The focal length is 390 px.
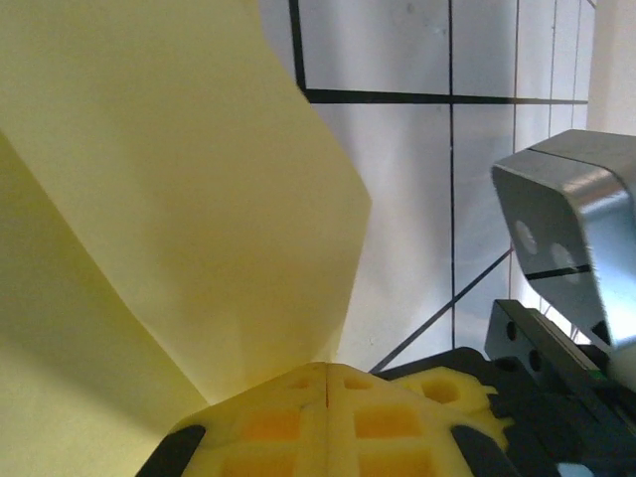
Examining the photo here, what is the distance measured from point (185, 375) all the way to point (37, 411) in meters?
0.029

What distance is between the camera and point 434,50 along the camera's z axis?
163 millimetres

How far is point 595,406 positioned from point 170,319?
4.23 inches

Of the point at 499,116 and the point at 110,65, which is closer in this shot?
the point at 110,65

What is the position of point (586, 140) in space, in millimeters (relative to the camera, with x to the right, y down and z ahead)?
(64, -24, 93)

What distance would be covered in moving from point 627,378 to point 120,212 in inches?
5.19

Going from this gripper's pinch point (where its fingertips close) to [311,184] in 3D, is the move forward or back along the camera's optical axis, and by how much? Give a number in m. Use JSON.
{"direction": "forward", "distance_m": 0.021}

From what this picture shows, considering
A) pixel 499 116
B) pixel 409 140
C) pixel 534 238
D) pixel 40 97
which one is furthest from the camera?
pixel 499 116

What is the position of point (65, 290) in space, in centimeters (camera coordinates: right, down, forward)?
(-4.5, 0.9, 6.9)

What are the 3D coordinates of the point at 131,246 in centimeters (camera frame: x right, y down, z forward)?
(-3.7, 0.1, 7.8)

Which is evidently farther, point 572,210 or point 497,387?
point 497,387

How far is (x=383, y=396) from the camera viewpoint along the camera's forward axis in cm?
7.4

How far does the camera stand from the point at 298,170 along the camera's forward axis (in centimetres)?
11.0

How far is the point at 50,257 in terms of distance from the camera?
0.220ft

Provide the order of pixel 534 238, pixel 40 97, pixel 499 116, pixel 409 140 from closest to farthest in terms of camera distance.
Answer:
pixel 40 97
pixel 534 238
pixel 409 140
pixel 499 116

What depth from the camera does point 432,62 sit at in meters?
0.162

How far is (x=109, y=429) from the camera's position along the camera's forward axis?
7.8cm

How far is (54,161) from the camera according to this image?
0.066 meters

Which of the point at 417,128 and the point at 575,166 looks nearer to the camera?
the point at 575,166

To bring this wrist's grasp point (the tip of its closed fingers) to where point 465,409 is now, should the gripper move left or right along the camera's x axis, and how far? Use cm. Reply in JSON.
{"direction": "right", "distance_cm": 3.8}

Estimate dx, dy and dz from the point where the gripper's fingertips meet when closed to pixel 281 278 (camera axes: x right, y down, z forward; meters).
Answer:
(-0.011, -0.024, 0.016)

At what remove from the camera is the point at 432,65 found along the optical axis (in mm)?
163

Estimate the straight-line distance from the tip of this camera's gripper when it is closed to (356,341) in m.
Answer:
0.048

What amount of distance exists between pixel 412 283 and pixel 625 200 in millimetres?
102

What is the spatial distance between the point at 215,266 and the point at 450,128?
0.137 m

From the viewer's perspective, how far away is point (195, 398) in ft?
0.302
